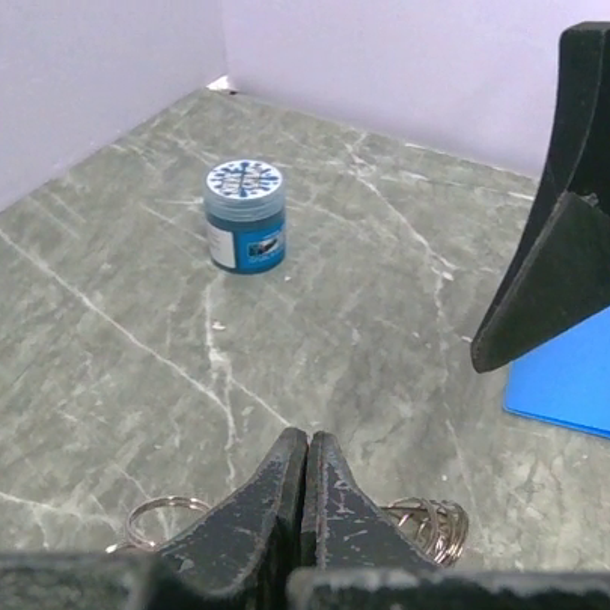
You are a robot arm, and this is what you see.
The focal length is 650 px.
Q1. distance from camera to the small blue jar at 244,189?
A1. The camera is 498 mm from the small blue jar at 244,189.

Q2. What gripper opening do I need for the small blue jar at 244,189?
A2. I'd estimate 61 mm.

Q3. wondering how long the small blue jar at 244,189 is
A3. 89 mm end to end.

